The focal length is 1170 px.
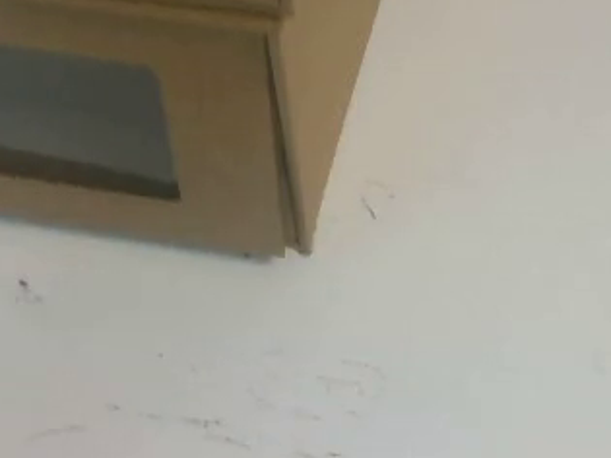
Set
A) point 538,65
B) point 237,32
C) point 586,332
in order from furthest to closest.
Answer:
point 538,65 > point 586,332 > point 237,32

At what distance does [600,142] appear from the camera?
585mm

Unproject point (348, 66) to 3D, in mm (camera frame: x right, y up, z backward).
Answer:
(21, 81, -586)

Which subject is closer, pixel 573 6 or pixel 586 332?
pixel 586 332

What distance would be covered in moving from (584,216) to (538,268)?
0.126 ft

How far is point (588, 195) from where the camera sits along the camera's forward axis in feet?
1.853

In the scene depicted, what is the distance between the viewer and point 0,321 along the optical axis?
21.66 inches

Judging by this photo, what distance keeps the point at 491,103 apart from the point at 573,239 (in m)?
0.095

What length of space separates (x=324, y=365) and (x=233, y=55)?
0.147m

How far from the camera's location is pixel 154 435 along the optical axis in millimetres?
505

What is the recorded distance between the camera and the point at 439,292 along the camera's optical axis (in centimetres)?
53.8

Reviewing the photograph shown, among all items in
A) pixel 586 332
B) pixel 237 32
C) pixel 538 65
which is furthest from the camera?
pixel 538 65

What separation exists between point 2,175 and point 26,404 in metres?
0.112

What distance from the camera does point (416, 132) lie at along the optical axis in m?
0.599

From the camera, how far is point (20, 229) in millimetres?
584

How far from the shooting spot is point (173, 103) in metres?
0.487

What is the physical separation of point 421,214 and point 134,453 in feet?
0.585

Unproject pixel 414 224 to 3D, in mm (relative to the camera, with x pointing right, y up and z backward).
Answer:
(52, 2, -564)

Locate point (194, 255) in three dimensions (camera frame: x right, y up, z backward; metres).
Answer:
(-0.053, -0.013, -0.564)

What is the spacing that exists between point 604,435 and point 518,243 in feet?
0.346

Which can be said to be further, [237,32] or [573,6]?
[573,6]

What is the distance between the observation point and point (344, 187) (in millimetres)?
582
